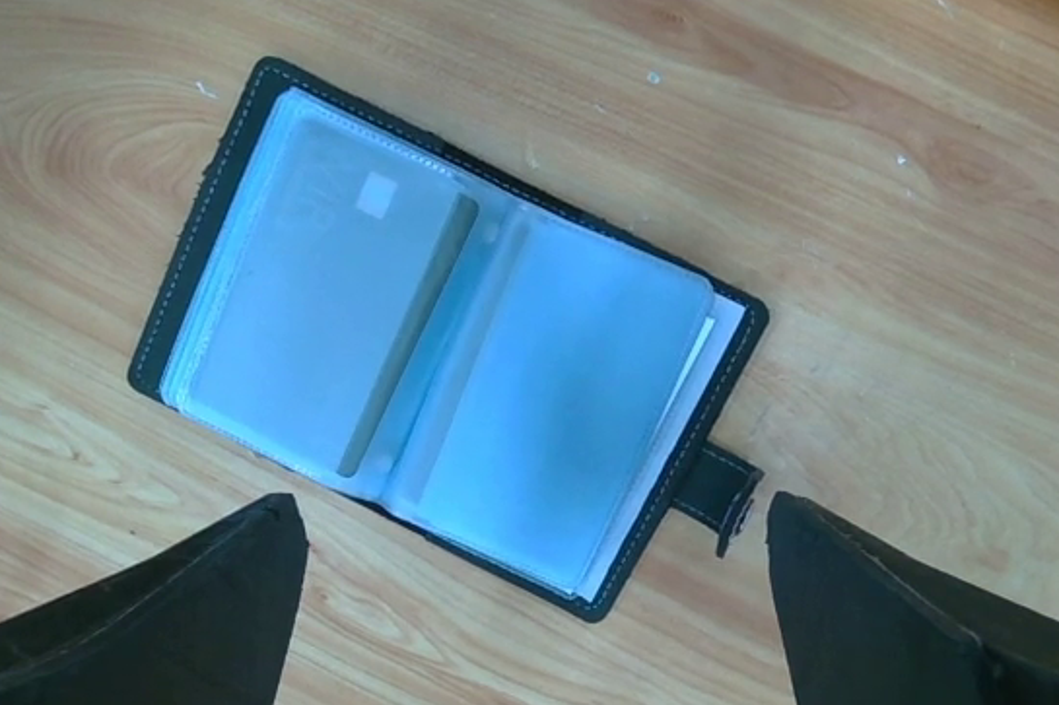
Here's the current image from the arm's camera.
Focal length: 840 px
1. I need the width of the card holder at pixel <533, 356>.
~10.1 centimeters
2. I'd like the real length of the card holder at pixel <533, 356>, please.
~17.8 centimeters
3. Find the distance between the card holder at pixel <533, 356> and the camera.
~22.9 centimeters
